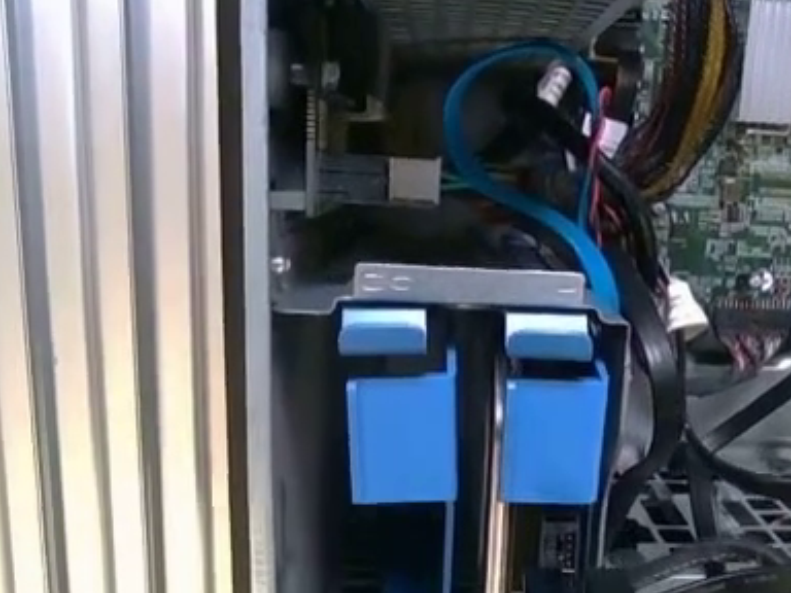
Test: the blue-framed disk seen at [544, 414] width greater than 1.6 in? no
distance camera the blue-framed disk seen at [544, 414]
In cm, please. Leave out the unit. 16.2
